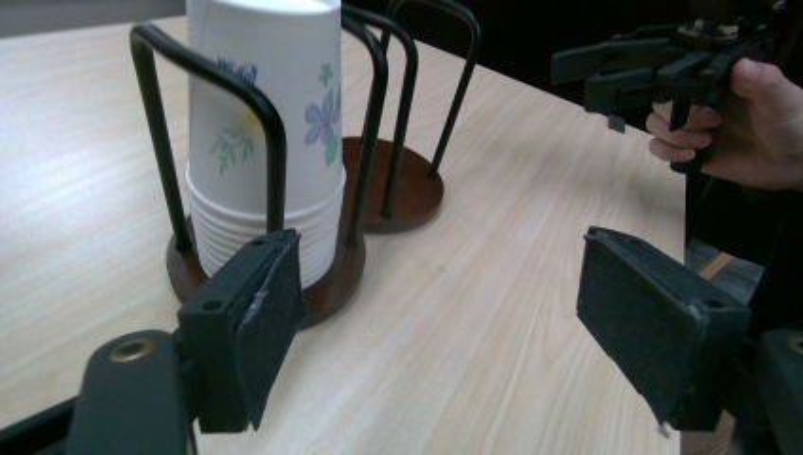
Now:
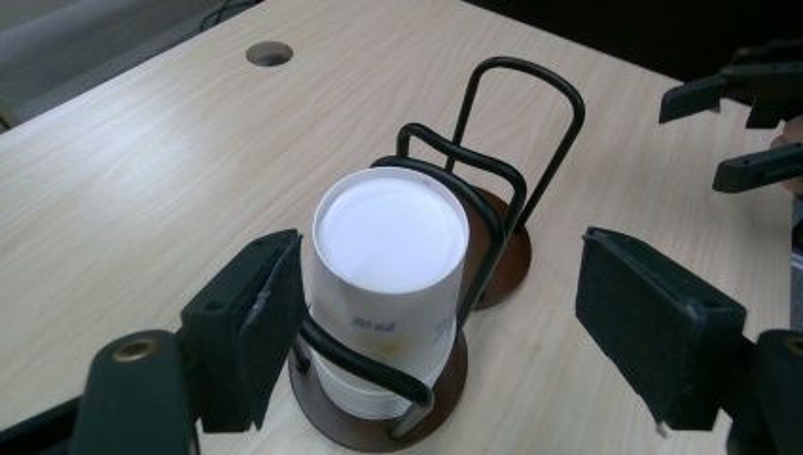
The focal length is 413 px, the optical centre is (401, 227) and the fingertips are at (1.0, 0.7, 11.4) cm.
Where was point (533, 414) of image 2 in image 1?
[429, 321]
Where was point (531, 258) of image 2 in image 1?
[442, 201]
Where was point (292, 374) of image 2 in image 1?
[170, 256]
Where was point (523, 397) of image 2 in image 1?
[421, 306]
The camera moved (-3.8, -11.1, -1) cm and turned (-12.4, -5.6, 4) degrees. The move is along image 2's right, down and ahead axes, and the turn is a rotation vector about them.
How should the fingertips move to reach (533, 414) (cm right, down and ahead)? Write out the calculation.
In image 1: (429, 321)
Lens distortion: small
Corrected for the turn = (429, 321) rotated by (12.4, 5.6, -4) degrees = (472, 227)
Shift in y = 227 - 414 = -187 px
Pixels from centre = 227 - 227 = 0 px
Depth = (focal length × move down - pixels from centre × move ahead) / shift = (413 × (-11.1) - 0 × (-1)) / (-187) = (-4584.3 - 0) / (-187) = -4584.3 / (-187) = 24.5 cm
Right of the camera = (x - centre x) × depth / focal length = (533 - 401) × 24.5 / 413 = 7.8 cm
Down from the camera = (y - centre y) × depth / focal length = (414 - 227) × 24.5 / 413 = 11.1 cm
From the fingertips = (right, down, depth) - fingertips = (7.8, 11.1, 24.5) - (1.0, 0.7, 11.4) = (6.8, 10.4, 13.1) cm
Between the fingers? no
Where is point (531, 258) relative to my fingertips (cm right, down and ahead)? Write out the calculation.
In image 1: (442, 201)
Lens distortion: small
Corrected for the turn = (442, 201) rotated by (12.4, 5.6, -4) degrees = (481, 103)
Shift in y = 103 - 258 = -155 px
Pixels from centre = 103 - 227 = -124 px
Depth = (focal length × move down - pixels from centre × move ahead) / shift = (413 × (-11.1) - (-124) × (-1)) / (-155) = (-4584.3 - 124) / (-155) = -4708.3 / (-155) = 30.4 cm
Right of the camera = (x - centre x) × depth / focal length = (531 - 401) × 30.4 / 413 = 9.6 cm
Down from the camera = (y - centre y) × depth / focal length = (258 - 227) × 30.4 / 413 = 2.3 cm
From the fingertips = (right, down, depth) - fingertips = (9.6, 2.3, 30.4) - (1.0, 0.7, 11.4) = (8.6, 1.6, 19.0) cm
Between the fingers? no
